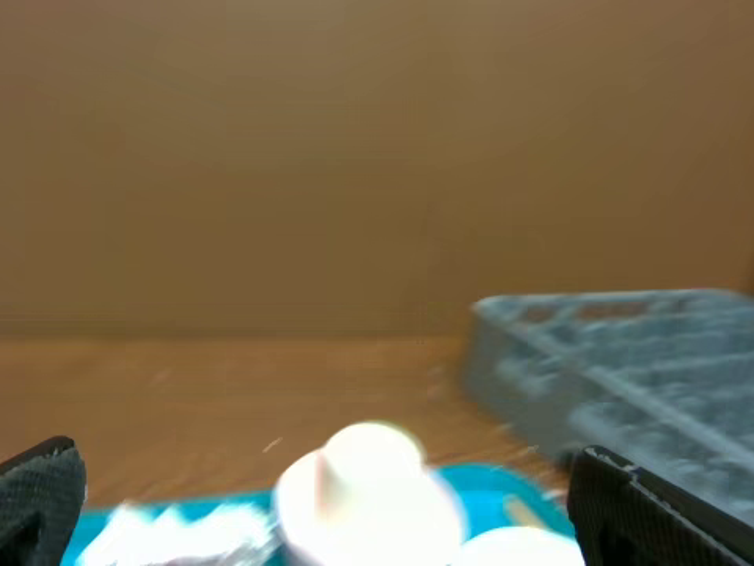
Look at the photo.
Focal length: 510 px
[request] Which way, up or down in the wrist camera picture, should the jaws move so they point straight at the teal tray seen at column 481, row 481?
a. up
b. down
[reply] b
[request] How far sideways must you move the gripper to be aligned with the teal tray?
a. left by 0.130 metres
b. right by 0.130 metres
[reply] b
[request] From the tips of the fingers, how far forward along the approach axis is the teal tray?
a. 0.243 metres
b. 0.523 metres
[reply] a
